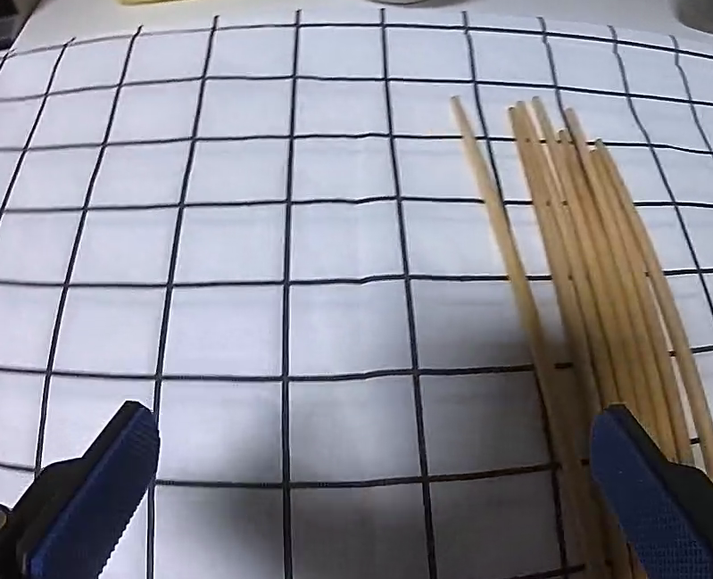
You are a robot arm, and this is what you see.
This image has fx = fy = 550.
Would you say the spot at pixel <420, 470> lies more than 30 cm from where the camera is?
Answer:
no
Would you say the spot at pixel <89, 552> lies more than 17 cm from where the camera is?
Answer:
no
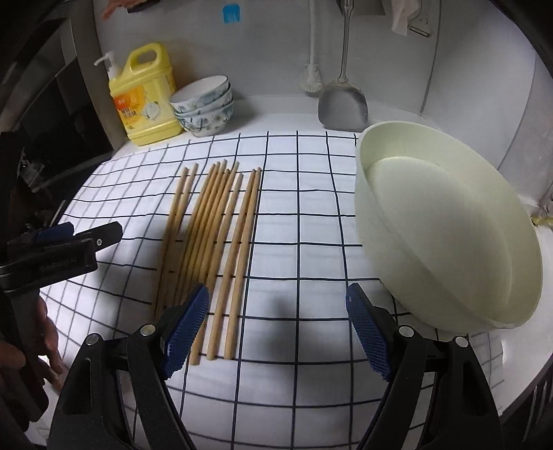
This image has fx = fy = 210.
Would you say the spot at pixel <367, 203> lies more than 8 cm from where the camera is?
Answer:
yes
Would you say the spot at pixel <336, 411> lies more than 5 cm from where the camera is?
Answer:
yes
